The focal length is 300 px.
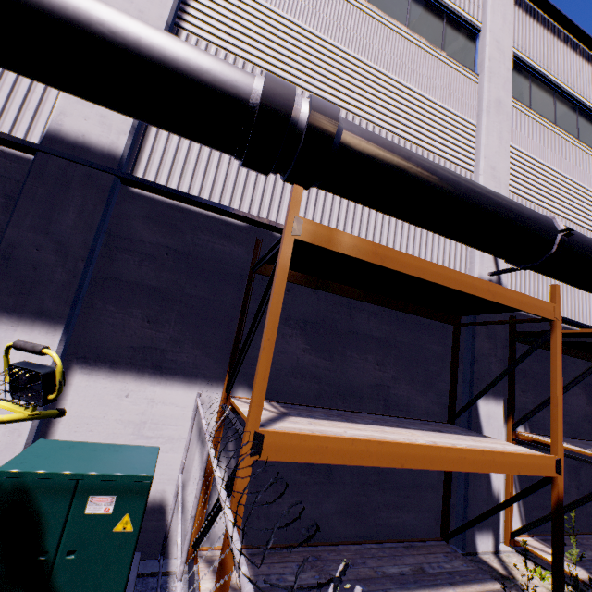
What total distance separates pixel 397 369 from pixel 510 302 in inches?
89.5

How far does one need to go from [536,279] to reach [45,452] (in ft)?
33.0

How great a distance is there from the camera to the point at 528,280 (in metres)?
7.47

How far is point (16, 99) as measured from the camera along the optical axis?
13.4ft

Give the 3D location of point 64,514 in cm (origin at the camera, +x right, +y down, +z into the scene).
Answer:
(-215, 203, 275)

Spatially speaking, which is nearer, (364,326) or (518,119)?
(364,326)

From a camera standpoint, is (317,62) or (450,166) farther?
(450,166)

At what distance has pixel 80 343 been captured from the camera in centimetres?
397

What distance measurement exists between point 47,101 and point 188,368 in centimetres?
432

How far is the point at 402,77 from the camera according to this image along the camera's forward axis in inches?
270

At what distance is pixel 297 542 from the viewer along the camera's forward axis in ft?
15.1

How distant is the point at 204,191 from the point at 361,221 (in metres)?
2.98

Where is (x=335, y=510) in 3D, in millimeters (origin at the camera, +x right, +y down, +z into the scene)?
(651, 3547, 4902)

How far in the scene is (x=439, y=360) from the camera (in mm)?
6109

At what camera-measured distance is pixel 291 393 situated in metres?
4.91

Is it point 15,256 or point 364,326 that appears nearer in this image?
point 15,256

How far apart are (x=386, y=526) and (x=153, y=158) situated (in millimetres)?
7292

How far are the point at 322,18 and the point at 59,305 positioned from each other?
7.38 m

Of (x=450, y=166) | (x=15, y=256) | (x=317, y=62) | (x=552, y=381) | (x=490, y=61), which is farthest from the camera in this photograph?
(x=490, y=61)

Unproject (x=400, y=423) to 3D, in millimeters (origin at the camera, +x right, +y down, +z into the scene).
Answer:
(1692, 2068, 4812)

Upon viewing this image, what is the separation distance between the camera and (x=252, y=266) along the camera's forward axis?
4727 millimetres

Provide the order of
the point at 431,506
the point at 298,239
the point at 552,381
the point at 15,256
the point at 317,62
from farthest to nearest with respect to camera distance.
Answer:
the point at 317,62 → the point at 431,506 → the point at 552,381 → the point at 15,256 → the point at 298,239

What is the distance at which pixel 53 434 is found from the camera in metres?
3.74
